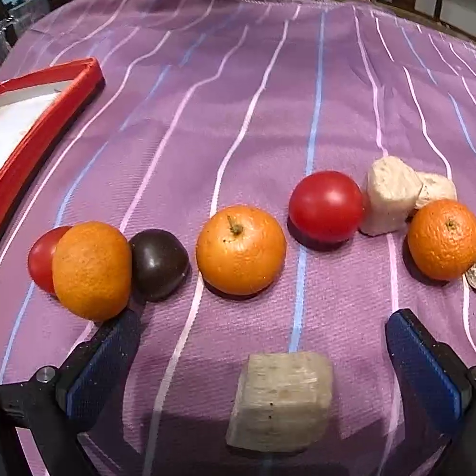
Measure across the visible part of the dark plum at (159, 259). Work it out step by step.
Physical size ≈ 2.9 cm
Endpoints: (157, 228), (163, 300)
Size in the image = √((163 - 157)² + (300 - 228)²) = 72 px
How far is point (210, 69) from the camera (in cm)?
22.6
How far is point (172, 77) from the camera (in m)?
0.210
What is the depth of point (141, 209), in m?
0.142
